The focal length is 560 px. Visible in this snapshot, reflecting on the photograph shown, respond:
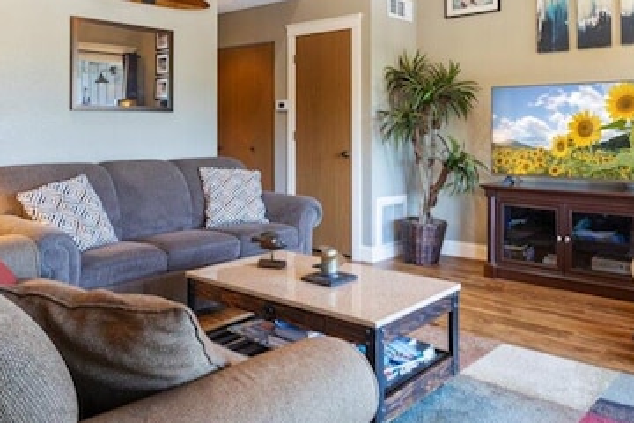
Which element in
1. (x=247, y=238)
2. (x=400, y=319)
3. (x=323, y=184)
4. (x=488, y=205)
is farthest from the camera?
(x=323, y=184)

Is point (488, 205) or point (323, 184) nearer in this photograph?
point (488, 205)

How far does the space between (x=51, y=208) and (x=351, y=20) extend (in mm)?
2958

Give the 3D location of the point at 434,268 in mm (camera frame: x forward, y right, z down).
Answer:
(4822, 997, 470)

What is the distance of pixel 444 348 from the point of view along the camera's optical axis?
119 inches

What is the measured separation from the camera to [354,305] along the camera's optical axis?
89.6 inches

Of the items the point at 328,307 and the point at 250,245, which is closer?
the point at 328,307

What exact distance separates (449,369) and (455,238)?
9.36 ft

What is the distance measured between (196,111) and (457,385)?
9.89ft

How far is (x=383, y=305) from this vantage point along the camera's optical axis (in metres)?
2.27

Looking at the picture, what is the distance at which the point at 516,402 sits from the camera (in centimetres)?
245

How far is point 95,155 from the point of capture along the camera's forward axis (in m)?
4.04

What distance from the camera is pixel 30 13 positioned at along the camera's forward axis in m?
3.61

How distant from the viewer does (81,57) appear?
3.89 metres

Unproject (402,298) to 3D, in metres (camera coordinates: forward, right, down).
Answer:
(2.37, 0.36, 0.35)

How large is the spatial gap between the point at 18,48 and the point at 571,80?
13.1 feet

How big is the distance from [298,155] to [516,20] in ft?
7.86

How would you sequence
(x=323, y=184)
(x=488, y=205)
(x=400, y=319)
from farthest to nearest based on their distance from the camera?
(x=323, y=184) > (x=488, y=205) > (x=400, y=319)

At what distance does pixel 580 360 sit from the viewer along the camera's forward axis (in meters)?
2.87

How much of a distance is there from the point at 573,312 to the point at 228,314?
7.15 ft

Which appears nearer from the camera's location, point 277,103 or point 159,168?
point 159,168

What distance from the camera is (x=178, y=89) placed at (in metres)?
4.45

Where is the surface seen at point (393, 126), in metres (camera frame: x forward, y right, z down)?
(4.93, 0.68, -0.77)
